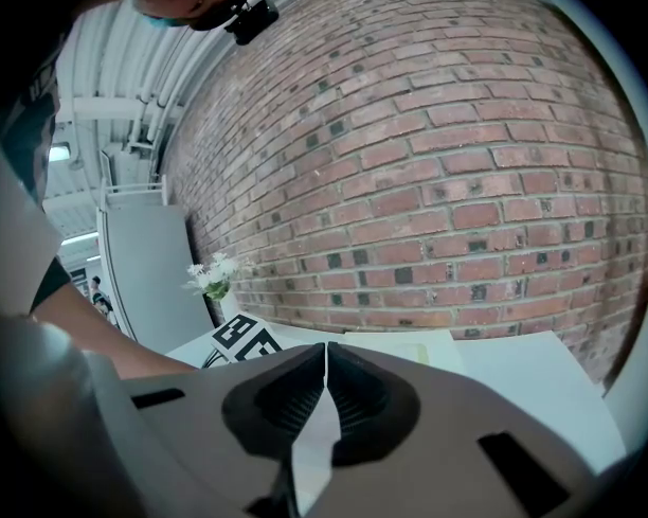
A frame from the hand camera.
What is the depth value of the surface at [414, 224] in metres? around 0.321m
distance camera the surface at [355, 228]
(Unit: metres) around 0.393m
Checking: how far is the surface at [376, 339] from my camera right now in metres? around 0.325m
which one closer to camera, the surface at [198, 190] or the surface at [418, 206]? the surface at [418, 206]
